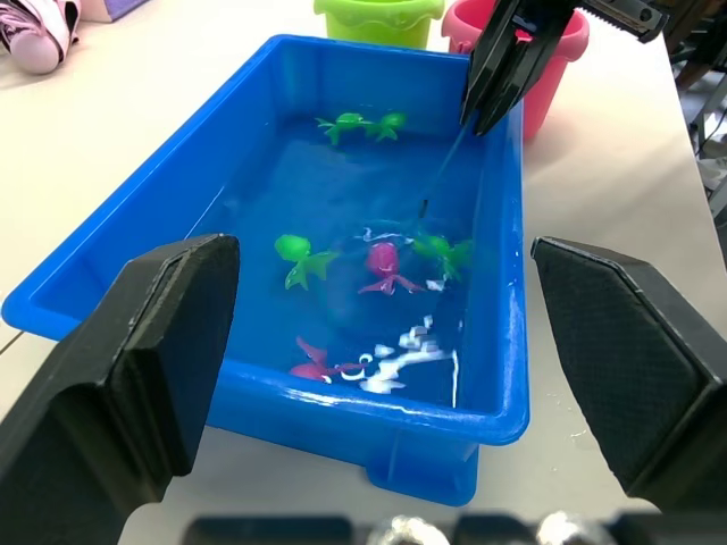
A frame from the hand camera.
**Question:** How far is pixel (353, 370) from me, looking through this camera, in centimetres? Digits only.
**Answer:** 20.7

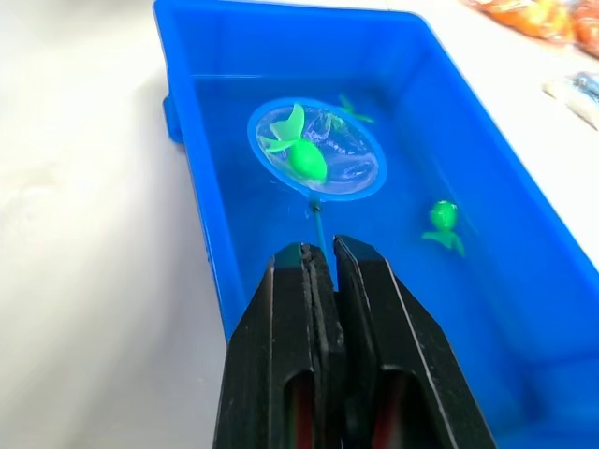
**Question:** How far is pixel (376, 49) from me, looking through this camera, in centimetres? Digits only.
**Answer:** 27.3

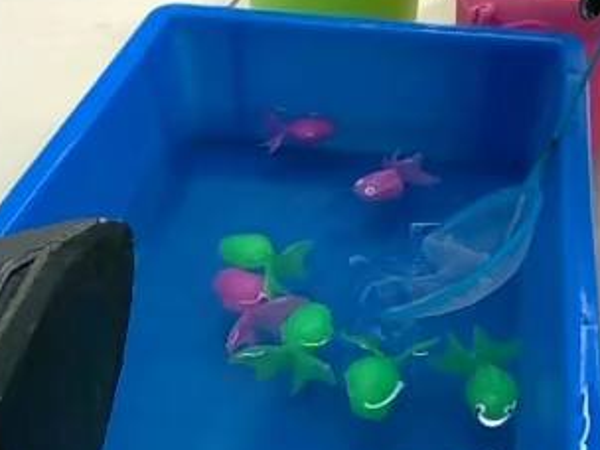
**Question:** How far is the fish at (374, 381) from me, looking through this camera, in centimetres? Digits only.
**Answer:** 24.5

